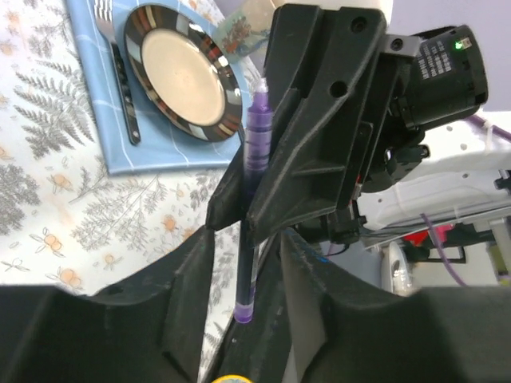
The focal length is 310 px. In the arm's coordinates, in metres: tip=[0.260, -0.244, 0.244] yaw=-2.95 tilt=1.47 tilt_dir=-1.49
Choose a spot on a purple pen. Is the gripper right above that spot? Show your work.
Purple pen: at (258, 131)
Spot straight below the gripper: (246, 232)
Gap right in the picture ~ -0.035 m (as if seen from straight overhead; perspective puts the point's pixel right of the landing spot)
Gap up in the picture ~ 0.017 m
Picture right, in the arm's axes = (cos(yaw), sin(yaw)) = (cos(-2.95), sin(-2.95)) = (-0.982, -0.190)
Picture up, in the arm's axes = (-sin(yaw), cos(yaw)) = (0.190, -0.982)
Move = gap right * picture right + gap up * picture up = -0.035 * (-0.982, -0.190) + 0.017 * (0.190, -0.982) = (0.038, -0.010) m
Target = tip + move = (0.260, -0.244) + (0.038, -0.010) = (0.298, -0.254) m
Length of the move = sqrt(0.038**2 + (-0.010)**2) = 0.039 m
Lined up (within 0.02 m)? 0.039 >= 0.02, so no
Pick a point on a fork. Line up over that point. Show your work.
Fork: at (133, 133)
Spot straight below the gripper: (246, 232)
Gap right in the picture ~ 0.018 m (as if seen from straight overhead; perspective puts the point's pixel left of the landing spot)
Gap up in the picture ~ 0.199 m
Picture right, in the arm's axes = (cos(yaw), sin(yaw)) = (cos(-2.95), sin(-2.95)) = (-0.982, -0.190)
Picture up, in the arm's axes = (-sin(yaw), cos(yaw)) = (0.190, -0.982)
Move = gap right * picture right + gap up * picture up = 0.018 * (-0.982, -0.190) + 0.199 * (0.190, -0.982) = (0.020, -0.199) m
Target = tip + move = (0.260, -0.244) + (0.020, -0.199) = (0.280, -0.443) m
Length of the move = sqrt(0.020**2 + (-0.199)**2) = 0.200 m
Lined up already (within 0.02 m)? 0.200 >= 0.02, so no
